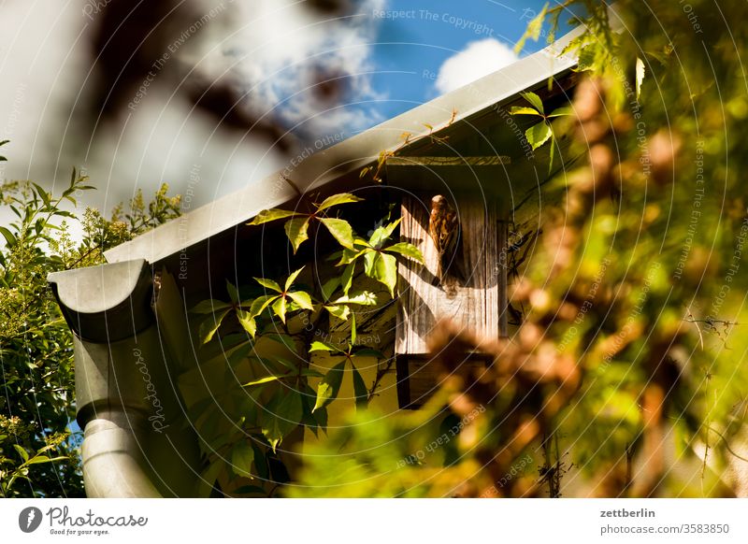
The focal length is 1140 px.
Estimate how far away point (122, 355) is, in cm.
169.9
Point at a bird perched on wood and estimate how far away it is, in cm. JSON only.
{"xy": [445, 238], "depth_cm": 170.9}
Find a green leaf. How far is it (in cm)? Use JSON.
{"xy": [281, 416], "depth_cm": 178.9}
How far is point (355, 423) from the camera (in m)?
1.821
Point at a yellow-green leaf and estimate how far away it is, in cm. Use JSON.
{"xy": [329, 386], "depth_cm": 180.3}
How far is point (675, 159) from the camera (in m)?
1.775
